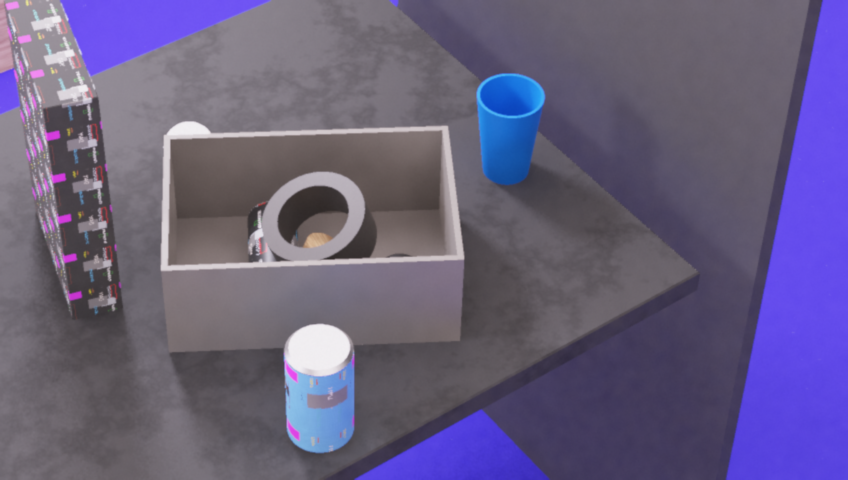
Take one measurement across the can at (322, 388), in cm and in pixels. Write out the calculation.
Actual span ≈ 6.4 cm
Edges: (286, 388), (353, 388)
Span in the image = 353 − 286 = 67 px
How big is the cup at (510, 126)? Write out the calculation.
Actual span ≈ 12.3 cm
Edges: (510, 74), (510, 184)
Span in the image = 184 − 74 = 110 px
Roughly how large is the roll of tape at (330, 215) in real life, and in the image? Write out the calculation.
Actual span ≈ 11.3 cm
Edges: (262, 218), (371, 214)
Span in the image = √((371 − 262)² + (218 − 214)²) = 109 px
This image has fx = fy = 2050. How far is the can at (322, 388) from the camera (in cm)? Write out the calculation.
Distance from the camera = focal length × actual span / span in the image = 2050 × 6.4 / 67 = 195.8 cm
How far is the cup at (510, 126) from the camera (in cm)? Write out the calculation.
Distance from the camera = focal length × actual span / span in the image = 2050 × 12.3 / 110 = 229.2 cm
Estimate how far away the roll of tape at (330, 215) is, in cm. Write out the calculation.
Distance from the camera = focal length × actual span / span in the image = 2050 × 11.3 / 109 = 212.5 cm
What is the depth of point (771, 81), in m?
2.098
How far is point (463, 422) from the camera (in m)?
2.967
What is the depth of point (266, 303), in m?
2.066
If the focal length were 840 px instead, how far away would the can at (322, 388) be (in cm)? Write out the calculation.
Distance from the camera = focal length × actual span / span in the image = 840 × 6.4 / 67 = 80.2 cm
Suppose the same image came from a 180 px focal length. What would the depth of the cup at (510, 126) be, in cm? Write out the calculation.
Distance from the camera = focal length × actual span / span in the image = 180 × 12.3 / 110 = 20.1 cm
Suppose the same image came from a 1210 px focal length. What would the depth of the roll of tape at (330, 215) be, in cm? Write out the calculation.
Distance from the camera = focal length × actual span / span in the image = 1210 × 11.3 / 109 = 125.4 cm
